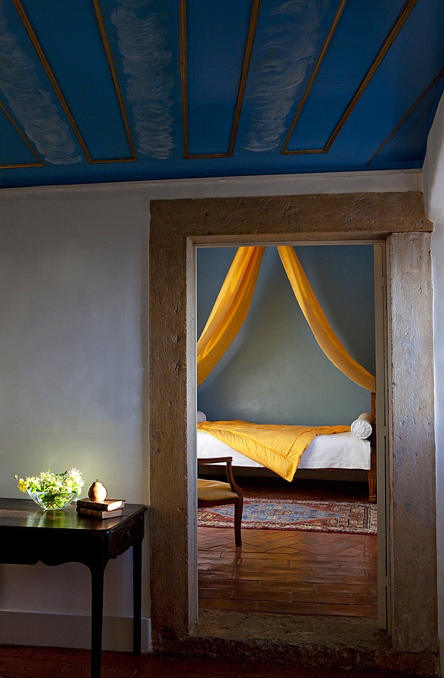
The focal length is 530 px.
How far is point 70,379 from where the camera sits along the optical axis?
2.87 metres

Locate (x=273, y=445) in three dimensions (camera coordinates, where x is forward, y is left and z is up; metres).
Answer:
(5.87, -0.57, -1.19)

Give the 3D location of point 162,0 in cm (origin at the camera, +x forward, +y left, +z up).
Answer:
(169, 19, 109)

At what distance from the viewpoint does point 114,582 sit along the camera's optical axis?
9.01 feet

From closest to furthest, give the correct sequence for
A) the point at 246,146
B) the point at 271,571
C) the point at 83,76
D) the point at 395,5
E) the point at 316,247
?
the point at 395,5 → the point at 83,76 → the point at 246,146 → the point at 271,571 → the point at 316,247

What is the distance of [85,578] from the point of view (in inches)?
109

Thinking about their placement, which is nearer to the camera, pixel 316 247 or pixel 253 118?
pixel 253 118

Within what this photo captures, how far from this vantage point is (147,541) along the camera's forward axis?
2.74m

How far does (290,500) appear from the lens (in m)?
5.71

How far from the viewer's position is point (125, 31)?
1.83m

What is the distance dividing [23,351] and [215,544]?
2427 mm

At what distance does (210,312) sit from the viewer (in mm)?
7801

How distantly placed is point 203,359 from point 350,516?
2.55 meters

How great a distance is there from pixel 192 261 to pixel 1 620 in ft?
7.15

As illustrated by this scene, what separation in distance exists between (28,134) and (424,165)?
1.87 metres

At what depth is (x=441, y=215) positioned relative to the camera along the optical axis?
8.34 feet

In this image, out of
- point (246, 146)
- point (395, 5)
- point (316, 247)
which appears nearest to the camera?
point (395, 5)

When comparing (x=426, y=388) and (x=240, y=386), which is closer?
(x=426, y=388)

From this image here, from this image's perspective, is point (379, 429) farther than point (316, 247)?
No

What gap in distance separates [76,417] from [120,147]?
1.42 m

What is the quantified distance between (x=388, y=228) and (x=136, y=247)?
4.31 feet

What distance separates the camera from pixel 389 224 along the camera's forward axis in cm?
265

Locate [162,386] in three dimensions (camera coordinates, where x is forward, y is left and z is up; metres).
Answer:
(2.75, 0.31, -0.25)
